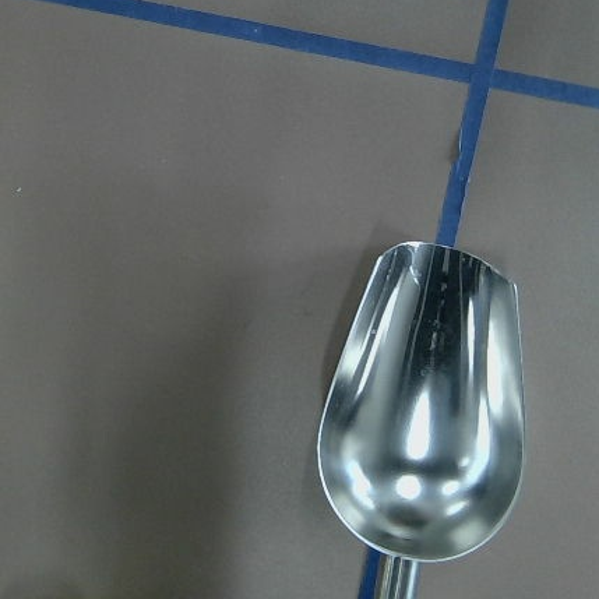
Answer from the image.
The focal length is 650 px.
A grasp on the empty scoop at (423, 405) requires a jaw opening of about 10 centimeters.
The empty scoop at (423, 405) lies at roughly 31 centimeters from the camera.
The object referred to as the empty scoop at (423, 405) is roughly 15 centimeters long.
